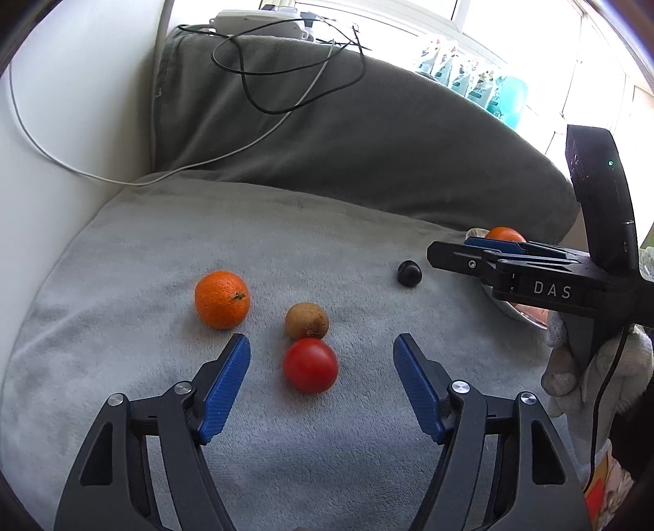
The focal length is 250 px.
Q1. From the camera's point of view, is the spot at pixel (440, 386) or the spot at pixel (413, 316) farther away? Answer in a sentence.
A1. I'd go with the spot at pixel (413, 316).

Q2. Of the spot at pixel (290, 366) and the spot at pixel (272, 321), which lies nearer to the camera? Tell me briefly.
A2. The spot at pixel (290, 366), it seems.

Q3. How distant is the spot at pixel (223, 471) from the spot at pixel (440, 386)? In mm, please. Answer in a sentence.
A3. My estimate is 109 mm.

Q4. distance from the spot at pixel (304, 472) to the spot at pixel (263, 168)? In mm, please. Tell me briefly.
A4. Looks like 319 mm.

